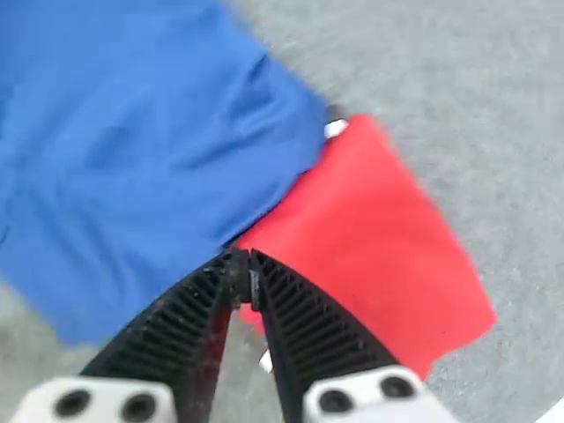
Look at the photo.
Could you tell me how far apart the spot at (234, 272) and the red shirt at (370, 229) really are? 14.6 cm
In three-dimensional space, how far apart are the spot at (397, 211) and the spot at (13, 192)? 22.5 cm
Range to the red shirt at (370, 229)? 24.9 cm
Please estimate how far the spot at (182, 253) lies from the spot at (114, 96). 10.2 cm
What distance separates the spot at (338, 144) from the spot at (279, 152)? 3.6 cm
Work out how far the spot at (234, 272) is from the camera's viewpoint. 12.2 cm
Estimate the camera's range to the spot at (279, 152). 24.4 cm
